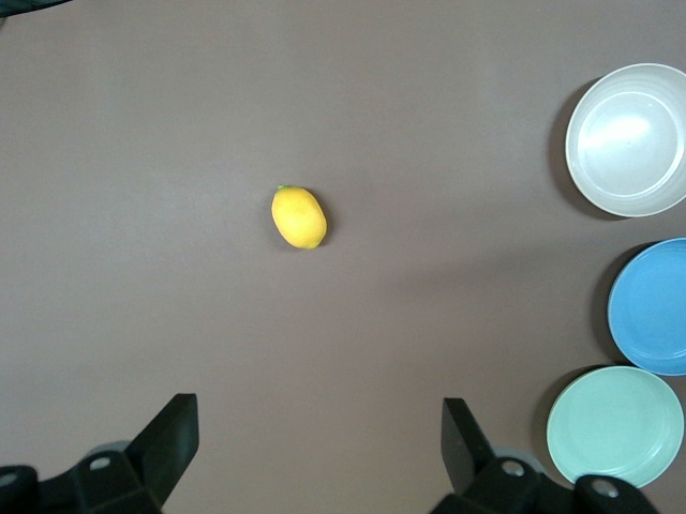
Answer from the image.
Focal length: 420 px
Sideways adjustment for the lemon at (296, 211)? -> 5.3 centimetres left
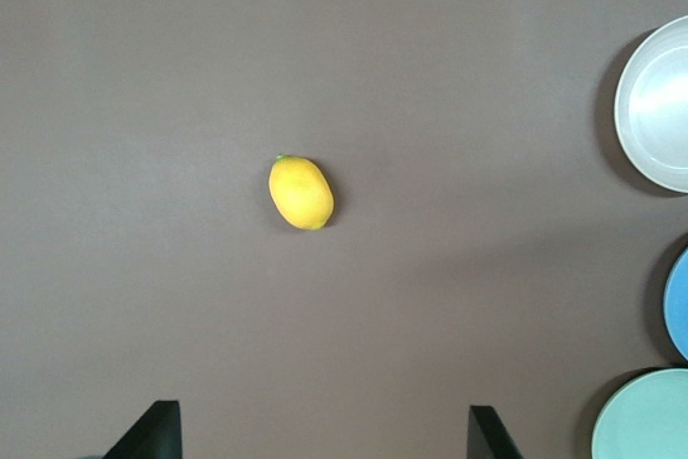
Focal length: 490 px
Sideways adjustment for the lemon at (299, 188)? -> 5.1 centimetres left
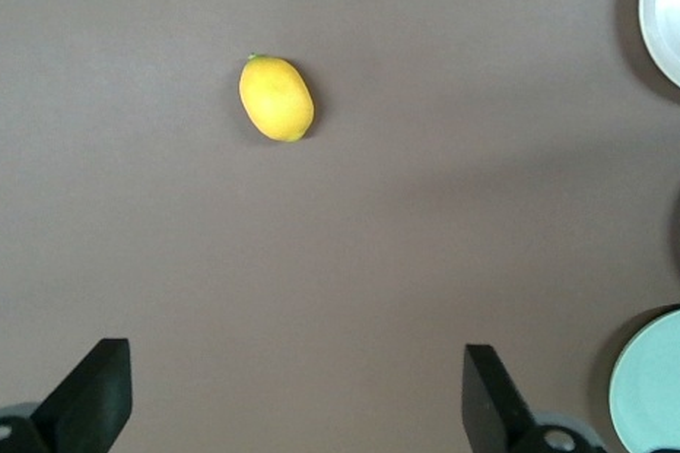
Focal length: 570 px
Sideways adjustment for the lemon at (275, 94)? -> 4.4 centimetres left
